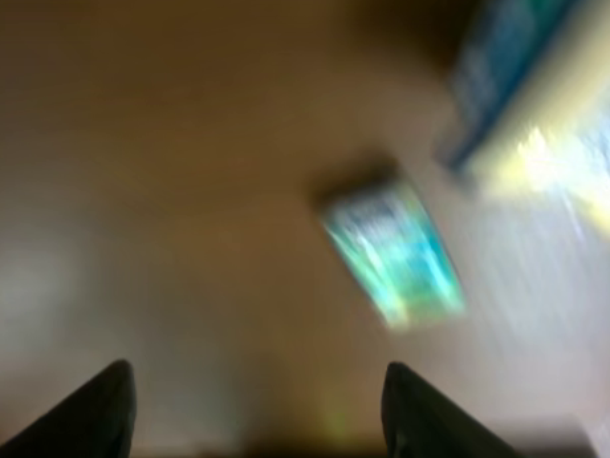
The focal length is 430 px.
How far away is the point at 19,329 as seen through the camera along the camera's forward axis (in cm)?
32.4

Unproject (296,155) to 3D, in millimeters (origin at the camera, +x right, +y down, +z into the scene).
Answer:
(-6, -41, 243)

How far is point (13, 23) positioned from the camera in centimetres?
20.8

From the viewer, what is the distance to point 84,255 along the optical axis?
0.930 feet

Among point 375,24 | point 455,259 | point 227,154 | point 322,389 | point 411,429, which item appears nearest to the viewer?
point 411,429

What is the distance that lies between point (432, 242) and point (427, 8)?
0.408 ft

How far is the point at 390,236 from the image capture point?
0.255 metres

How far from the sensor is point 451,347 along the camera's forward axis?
31.4 cm

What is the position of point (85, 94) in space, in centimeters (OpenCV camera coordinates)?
(-12.3, -7.5, 22.7)

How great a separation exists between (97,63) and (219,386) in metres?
0.256

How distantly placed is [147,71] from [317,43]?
0.296 ft

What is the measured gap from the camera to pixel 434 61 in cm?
21.7

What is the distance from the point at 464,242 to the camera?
26.9 centimetres

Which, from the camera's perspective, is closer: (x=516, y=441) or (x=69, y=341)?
(x=69, y=341)

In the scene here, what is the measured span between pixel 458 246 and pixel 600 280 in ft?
0.292

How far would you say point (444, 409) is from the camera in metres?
0.073

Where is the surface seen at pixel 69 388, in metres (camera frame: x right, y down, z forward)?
(-0.208, 0.141, 0.358)

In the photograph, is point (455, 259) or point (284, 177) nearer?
point (284, 177)

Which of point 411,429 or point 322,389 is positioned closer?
point 411,429

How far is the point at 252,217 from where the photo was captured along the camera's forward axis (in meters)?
0.264

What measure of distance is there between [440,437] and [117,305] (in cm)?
28.8

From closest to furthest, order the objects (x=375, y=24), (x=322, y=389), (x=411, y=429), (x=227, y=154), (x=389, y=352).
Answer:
1. (x=411, y=429)
2. (x=375, y=24)
3. (x=227, y=154)
4. (x=389, y=352)
5. (x=322, y=389)

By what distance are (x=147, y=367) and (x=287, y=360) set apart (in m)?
0.115
